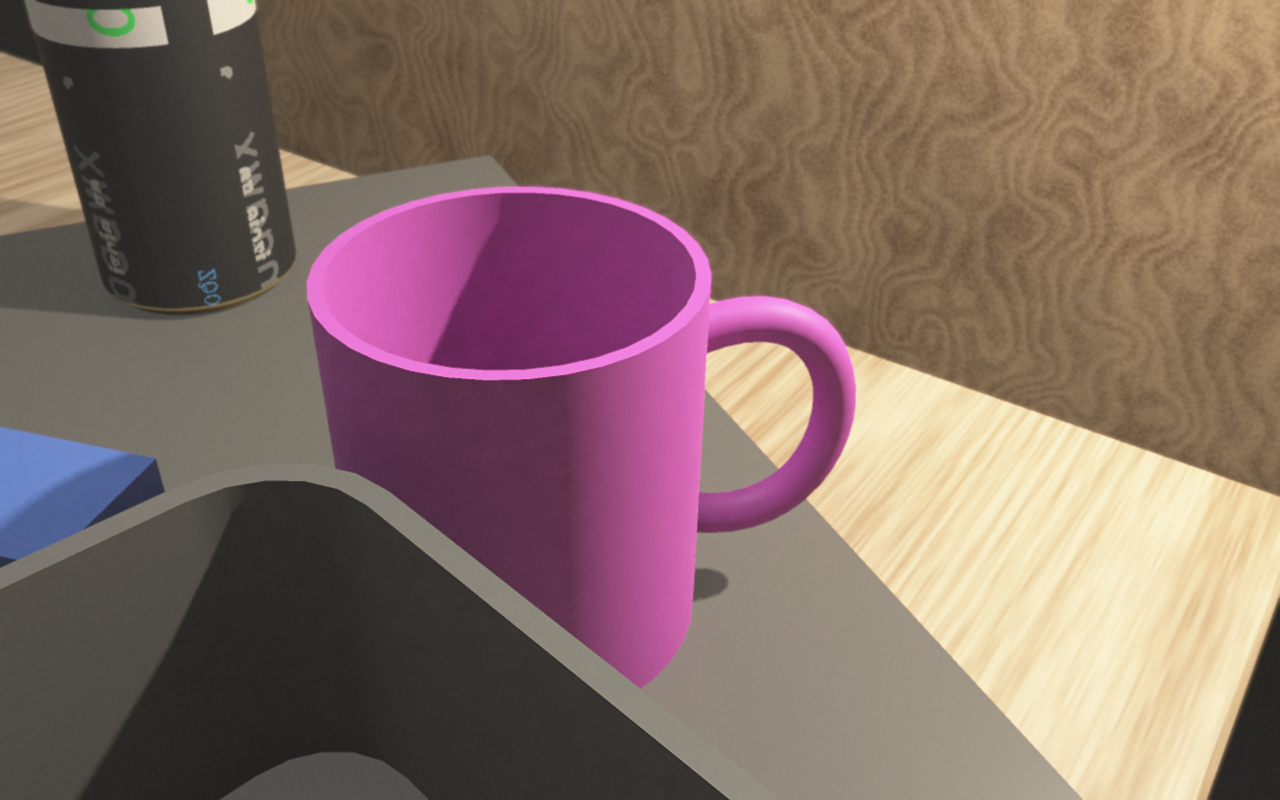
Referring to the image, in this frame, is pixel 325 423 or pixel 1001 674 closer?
pixel 1001 674

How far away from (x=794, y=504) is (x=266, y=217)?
0.22 m

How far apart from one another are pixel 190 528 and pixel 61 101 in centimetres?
21.8

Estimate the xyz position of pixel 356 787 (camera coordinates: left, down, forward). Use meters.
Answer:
(0.058, 0.079, 0.240)

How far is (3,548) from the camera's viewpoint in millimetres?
268

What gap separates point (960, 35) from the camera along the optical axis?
0.57m

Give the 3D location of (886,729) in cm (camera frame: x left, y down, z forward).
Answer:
(-5.4, 7.2, 25.9)

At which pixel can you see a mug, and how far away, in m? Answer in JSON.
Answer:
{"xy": [563, 439], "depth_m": 0.216}

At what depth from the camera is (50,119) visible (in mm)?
543

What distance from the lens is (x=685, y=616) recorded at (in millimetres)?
276

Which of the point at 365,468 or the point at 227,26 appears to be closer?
the point at 365,468

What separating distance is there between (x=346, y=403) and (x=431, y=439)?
0.02 metres

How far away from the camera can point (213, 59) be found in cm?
35.8

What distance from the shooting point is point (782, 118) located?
2.144 feet

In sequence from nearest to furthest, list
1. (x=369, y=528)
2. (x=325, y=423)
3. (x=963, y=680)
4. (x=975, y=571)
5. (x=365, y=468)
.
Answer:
(x=369, y=528), (x=365, y=468), (x=963, y=680), (x=975, y=571), (x=325, y=423)

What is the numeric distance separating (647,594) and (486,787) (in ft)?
0.18

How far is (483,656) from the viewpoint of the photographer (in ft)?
0.63

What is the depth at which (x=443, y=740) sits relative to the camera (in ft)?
0.72
